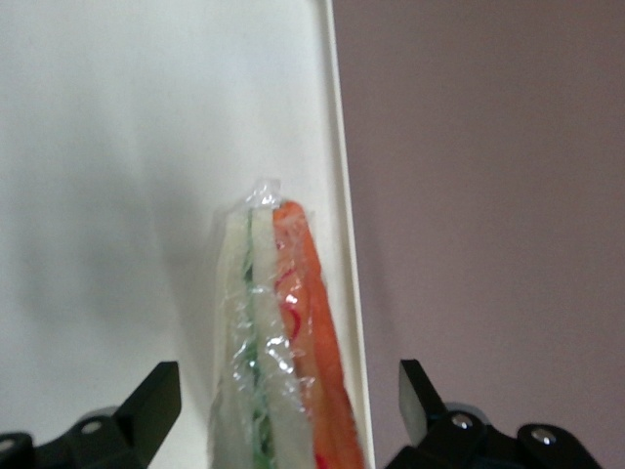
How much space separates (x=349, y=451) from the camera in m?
0.140

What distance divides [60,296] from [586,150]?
1.141ft

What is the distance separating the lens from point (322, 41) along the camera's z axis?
226mm

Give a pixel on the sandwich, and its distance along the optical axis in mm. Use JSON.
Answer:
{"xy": [278, 342], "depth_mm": 144}

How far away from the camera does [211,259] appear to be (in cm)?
20.5

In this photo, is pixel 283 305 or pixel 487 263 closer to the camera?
pixel 283 305

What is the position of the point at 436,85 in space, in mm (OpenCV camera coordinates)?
(78, -98, 245)

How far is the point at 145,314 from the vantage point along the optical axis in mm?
196

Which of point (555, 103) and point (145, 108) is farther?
point (555, 103)

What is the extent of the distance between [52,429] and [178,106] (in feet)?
0.578

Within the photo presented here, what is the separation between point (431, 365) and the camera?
234 mm

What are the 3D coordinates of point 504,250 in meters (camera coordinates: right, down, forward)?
(0.126, 0.010, 0.251)

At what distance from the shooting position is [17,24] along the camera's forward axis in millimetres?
189

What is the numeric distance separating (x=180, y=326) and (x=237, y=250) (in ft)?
0.223

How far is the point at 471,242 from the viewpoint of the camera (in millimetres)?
245

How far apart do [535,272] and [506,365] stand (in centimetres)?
6.6

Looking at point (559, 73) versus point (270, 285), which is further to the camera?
point (559, 73)

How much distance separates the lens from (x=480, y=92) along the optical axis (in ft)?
0.828
